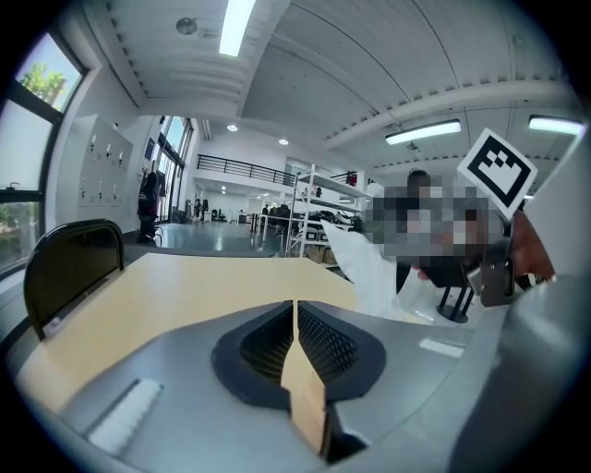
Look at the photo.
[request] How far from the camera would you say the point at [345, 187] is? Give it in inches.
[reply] Roughly 106.0 in from the viewpoint.
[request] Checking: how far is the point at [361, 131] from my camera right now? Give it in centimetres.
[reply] Its depth is about 193.0 cm.
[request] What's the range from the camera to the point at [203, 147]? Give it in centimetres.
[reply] About 404.2 cm.
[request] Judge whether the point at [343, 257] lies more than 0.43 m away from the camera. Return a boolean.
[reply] false
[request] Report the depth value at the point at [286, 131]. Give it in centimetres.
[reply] It's roughly 230.9 cm from the lens.
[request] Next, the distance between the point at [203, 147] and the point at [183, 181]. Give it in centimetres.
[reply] ~144.5 cm
